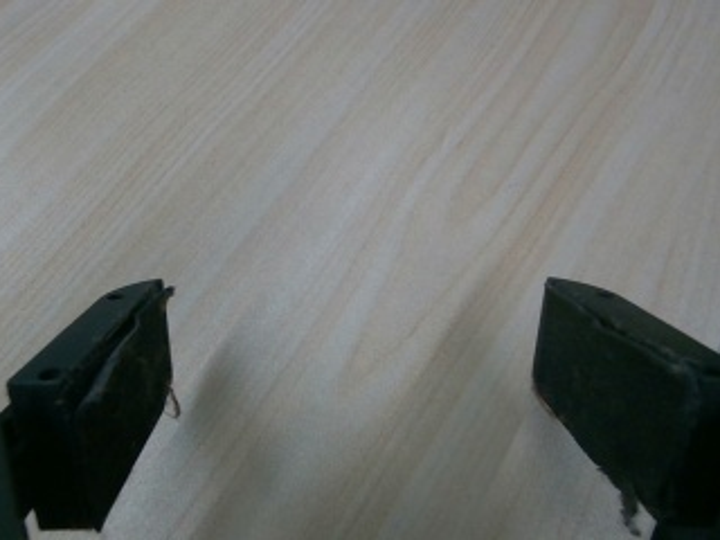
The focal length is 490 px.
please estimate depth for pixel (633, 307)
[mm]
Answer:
84 mm
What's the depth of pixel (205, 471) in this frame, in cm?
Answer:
10.7 cm
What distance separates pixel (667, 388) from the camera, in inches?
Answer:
2.7 in
